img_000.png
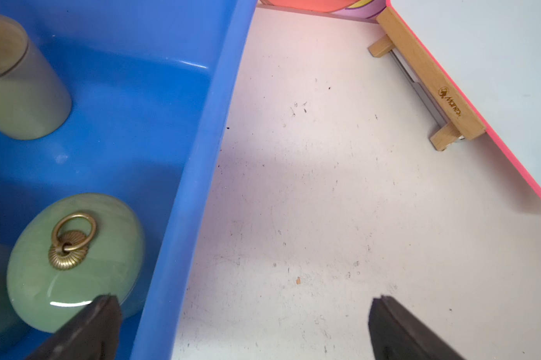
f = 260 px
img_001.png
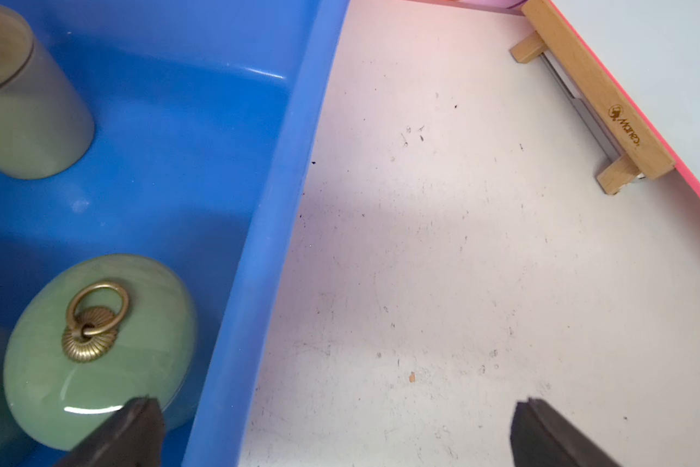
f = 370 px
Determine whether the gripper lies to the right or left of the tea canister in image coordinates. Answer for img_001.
right
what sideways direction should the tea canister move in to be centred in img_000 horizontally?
right
